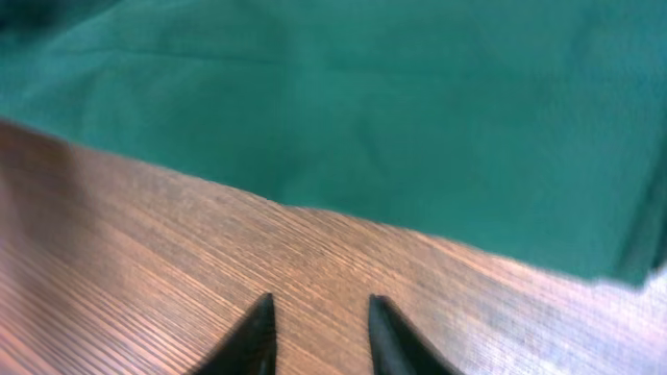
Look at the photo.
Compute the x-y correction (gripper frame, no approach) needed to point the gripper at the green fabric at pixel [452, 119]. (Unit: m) You'd move 0.047 m to the right and 0.040 m up.
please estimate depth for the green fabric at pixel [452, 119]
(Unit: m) Depth: 0.131 m.
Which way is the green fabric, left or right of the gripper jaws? Right, judging by the image.
